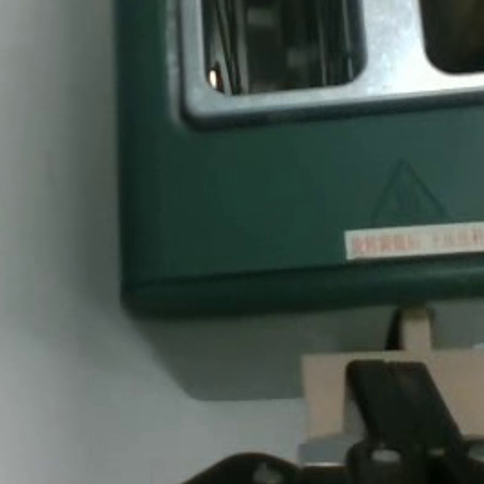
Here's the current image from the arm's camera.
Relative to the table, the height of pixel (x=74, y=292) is 0 mm.
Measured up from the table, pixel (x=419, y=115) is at 168 mm.
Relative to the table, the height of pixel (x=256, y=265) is 166 mm.
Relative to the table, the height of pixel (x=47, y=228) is 0 mm.
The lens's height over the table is 389 mm.
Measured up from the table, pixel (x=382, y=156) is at 168 mm.
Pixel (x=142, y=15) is 164 mm above the table.
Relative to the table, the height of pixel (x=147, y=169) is 165 mm.
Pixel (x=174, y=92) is 166 mm above the table.
